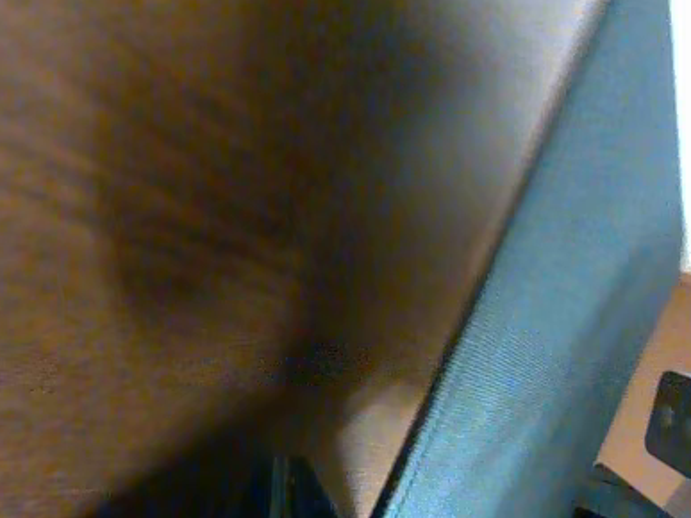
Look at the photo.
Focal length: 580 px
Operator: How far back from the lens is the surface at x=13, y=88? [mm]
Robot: I'd say 106 millimeters.
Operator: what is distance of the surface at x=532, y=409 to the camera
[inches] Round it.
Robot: 8 inches, roughly.
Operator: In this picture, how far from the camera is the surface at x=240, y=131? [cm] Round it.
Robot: Looks like 15 centimeters.
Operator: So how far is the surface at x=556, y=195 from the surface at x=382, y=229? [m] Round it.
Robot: 0.07 meters
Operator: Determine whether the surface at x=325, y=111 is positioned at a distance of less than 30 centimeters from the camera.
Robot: Yes
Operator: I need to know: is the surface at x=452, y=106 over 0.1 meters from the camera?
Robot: Yes
